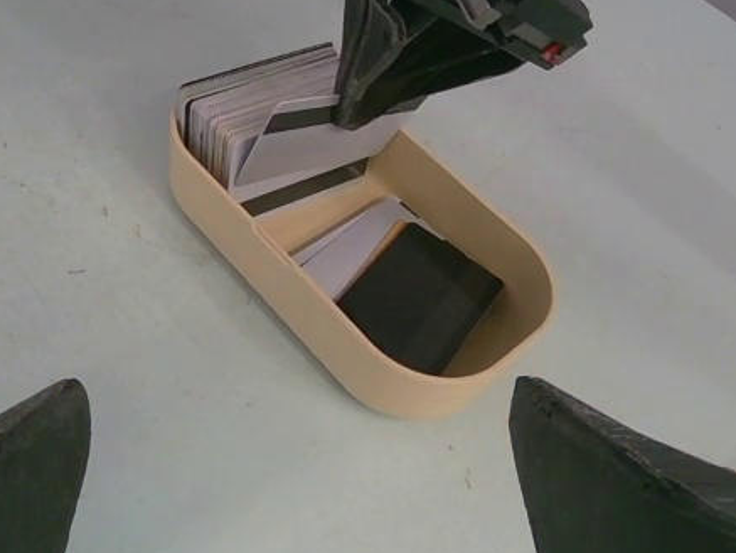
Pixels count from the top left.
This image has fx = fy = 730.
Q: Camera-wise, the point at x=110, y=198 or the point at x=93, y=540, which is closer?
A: point at x=93, y=540
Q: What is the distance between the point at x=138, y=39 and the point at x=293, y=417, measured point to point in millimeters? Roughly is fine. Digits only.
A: 244
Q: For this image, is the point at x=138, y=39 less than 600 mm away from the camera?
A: yes
